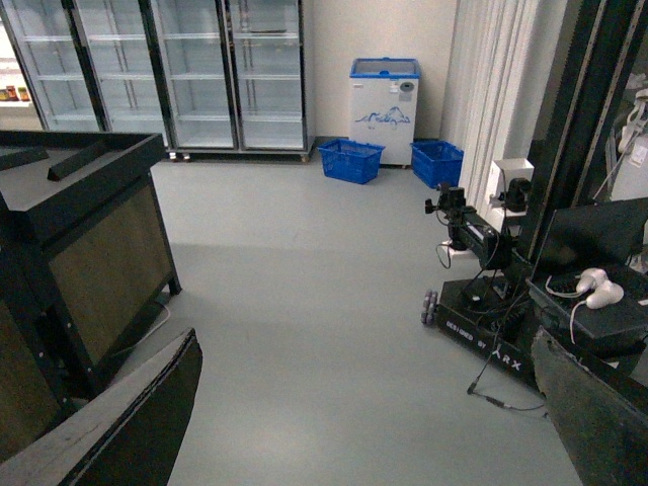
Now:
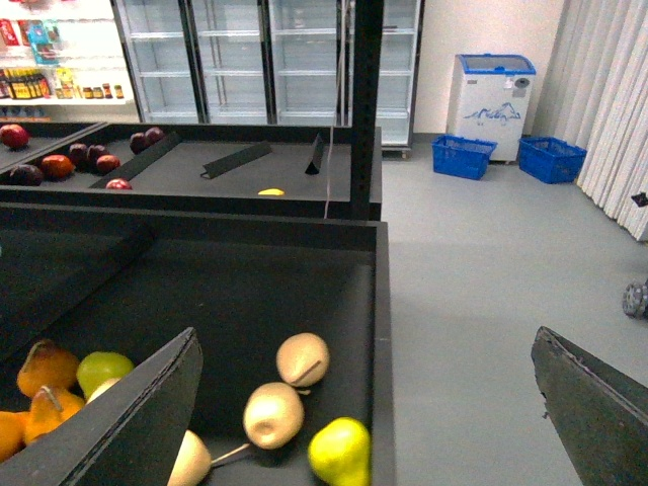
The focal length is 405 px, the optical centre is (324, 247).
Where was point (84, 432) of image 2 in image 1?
on the gripper
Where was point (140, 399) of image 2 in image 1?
on the gripper
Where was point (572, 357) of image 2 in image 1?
on the gripper
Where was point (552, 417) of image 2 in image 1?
on the gripper
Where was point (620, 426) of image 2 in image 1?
on the gripper
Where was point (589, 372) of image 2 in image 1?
on the gripper
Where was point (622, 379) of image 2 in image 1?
on the gripper
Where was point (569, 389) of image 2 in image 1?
on the gripper
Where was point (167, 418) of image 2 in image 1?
on the gripper
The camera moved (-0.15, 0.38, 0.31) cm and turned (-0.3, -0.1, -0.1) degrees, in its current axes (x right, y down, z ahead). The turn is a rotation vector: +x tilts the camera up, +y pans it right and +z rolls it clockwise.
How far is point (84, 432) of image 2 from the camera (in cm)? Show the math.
Same point in image 1: it moves with the camera, so can't triangulate
Depth: about 6.6 cm
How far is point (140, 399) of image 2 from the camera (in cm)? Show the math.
Same point in image 1: it moves with the camera, so can't triangulate
Depth: about 7.5 cm
